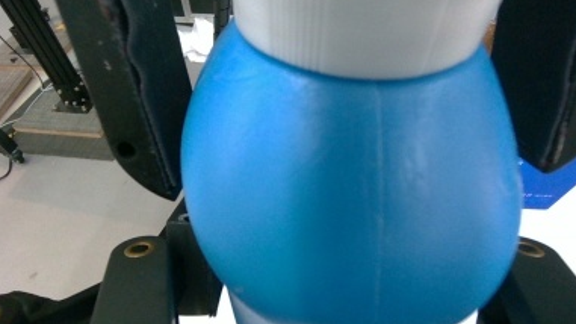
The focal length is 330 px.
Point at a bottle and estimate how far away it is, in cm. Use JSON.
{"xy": [351, 177], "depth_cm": 5.0}
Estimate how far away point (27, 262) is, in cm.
103.8
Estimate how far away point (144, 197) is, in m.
1.190
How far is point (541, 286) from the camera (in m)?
0.065
